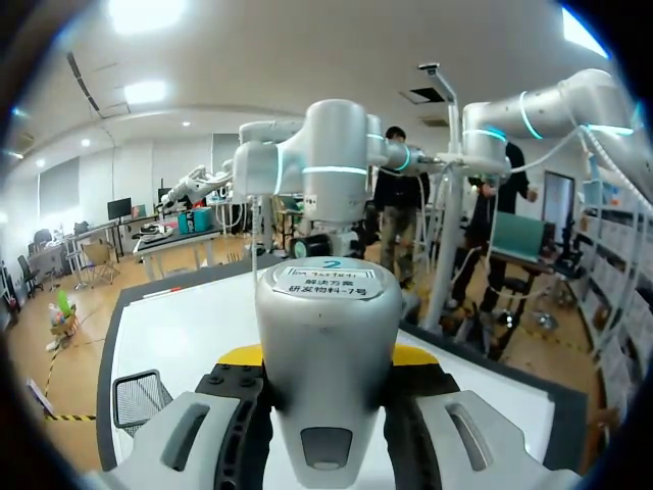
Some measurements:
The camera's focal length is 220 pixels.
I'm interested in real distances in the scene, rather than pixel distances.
Find the distance between the point at [319, 152] and the point at [185, 353]. Use a full sentence. The distance from the point at [319, 152] to the point at [185, 353] is 43.4 centimetres.
Taking the point at [293, 328] as the reference, how far behind it is the point at [185, 353] in depth? Use a full sentence. Depth-wise, the point at [185, 353] exceeds the point at [293, 328] by 25.2 centimetres.
Length of the straight line joining the point at [293, 328] and the point at [220, 344]? Use a full sentence. The direct distance between the point at [293, 328] and the point at [220, 344] works out to 39.8 centimetres.
How far off is the point at [184, 340] from whoever took this picture? Use a full sentence. Relative to the camera, the point at [184, 340] sits at a depth of 35.1 centimetres.
Depth of the point at [319, 152] from the viewer? Use a full sentence. The camera sees the point at [319, 152] at a depth of 27.9 centimetres.
